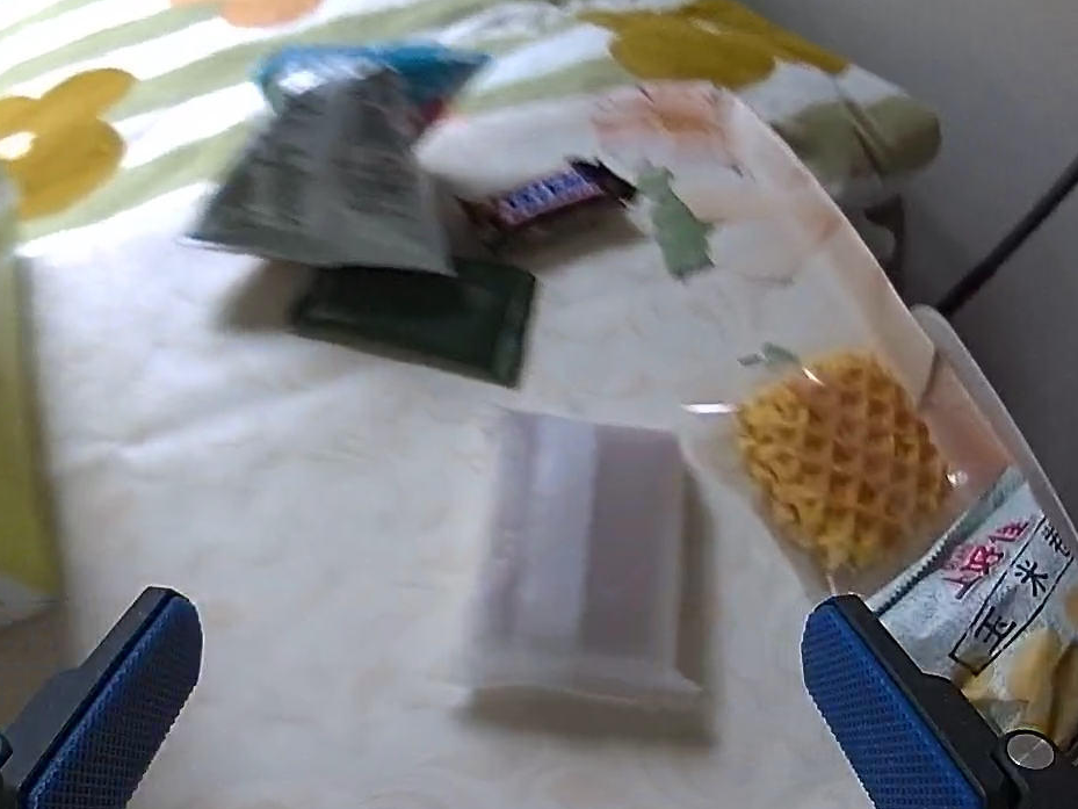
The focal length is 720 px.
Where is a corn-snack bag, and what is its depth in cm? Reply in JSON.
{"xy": [1017, 613], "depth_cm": 17.2}
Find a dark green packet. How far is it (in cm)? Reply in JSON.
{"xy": [425, 311], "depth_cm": 28.8}
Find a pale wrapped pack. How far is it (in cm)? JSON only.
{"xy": [587, 578], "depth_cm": 21.0}
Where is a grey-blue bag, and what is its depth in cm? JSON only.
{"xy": [332, 172], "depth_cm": 26.0}
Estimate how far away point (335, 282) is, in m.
0.293
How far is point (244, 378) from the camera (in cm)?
27.3
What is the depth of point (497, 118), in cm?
35.9
